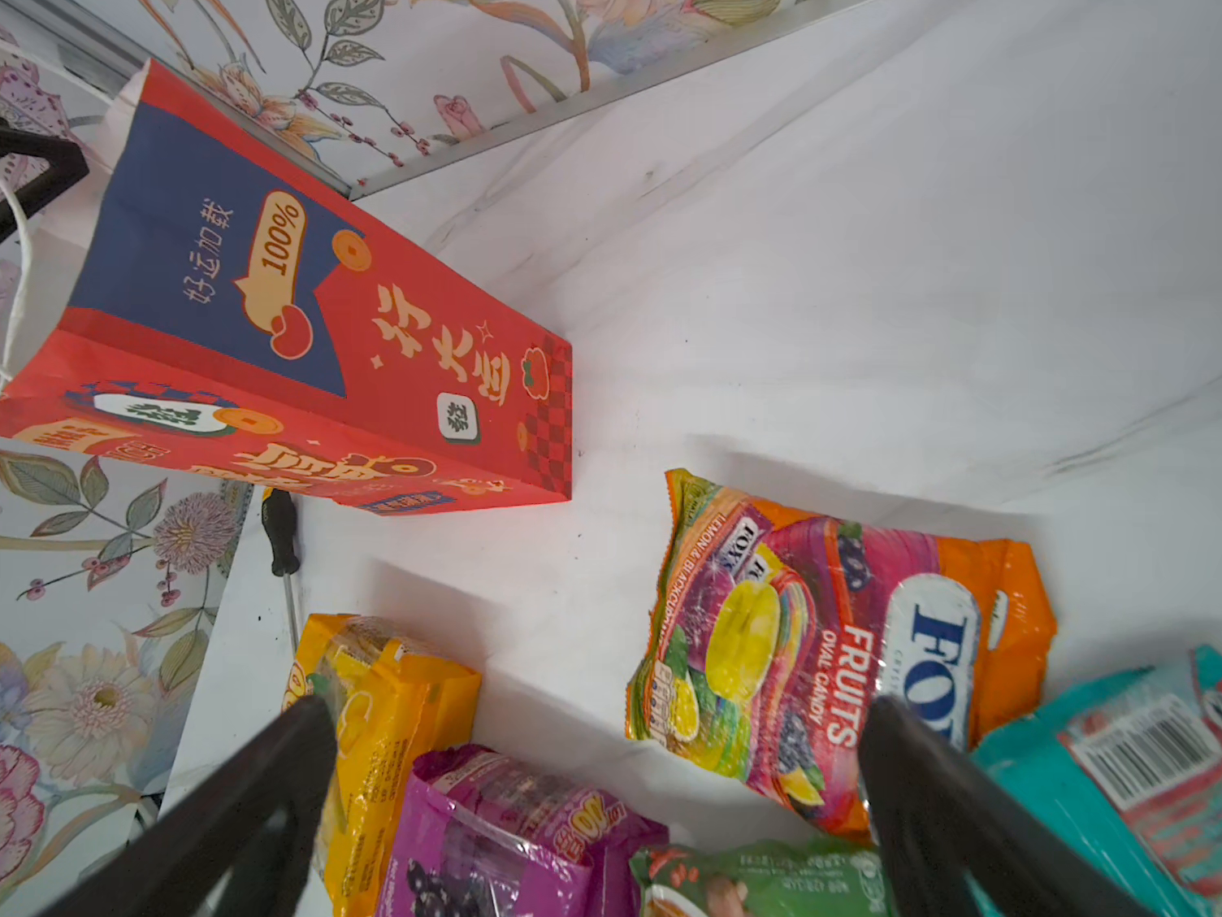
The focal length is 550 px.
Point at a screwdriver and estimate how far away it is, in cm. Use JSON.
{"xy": [279, 514], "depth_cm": 56.7}
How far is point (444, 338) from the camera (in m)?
0.299
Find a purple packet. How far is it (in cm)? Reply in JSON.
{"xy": [517, 845], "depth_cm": 26.0}
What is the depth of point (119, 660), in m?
0.614
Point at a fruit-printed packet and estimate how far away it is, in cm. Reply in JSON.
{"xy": [809, 612], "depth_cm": 23.6}
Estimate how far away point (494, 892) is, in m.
0.256
